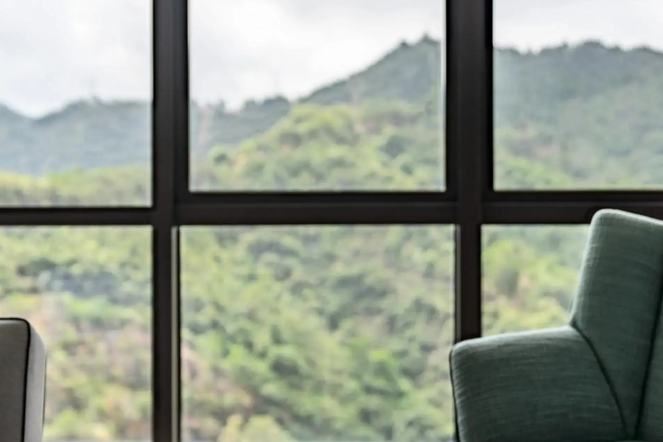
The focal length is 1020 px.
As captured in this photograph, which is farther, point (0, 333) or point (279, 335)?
point (279, 335)

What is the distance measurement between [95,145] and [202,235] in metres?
0.48

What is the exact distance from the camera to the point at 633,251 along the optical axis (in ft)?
8.87

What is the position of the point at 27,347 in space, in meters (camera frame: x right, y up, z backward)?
(-0.70, -0.29, -2.36)

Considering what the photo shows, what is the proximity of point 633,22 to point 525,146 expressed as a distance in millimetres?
528

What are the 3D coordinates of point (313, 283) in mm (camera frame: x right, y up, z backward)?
(-59, -211, -3422)

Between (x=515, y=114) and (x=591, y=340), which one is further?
(x=515, y=114)

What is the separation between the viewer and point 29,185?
11.5 ft

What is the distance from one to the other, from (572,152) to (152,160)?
140 centimetres

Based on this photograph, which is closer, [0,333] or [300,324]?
[0,333]

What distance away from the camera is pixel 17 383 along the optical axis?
233cm

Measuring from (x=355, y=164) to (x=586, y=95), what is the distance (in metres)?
0.79

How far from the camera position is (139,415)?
3451 mm

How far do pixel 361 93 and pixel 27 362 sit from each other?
1544mm

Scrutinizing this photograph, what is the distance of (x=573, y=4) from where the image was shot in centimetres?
338

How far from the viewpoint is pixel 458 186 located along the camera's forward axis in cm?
337

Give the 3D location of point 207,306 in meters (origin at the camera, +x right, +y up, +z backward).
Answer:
(-0.42, -0.29, -3.45)

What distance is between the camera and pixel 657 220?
10.3ft

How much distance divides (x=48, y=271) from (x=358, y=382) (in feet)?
3.67

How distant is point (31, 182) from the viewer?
3.50 meters

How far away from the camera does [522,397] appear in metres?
2.48
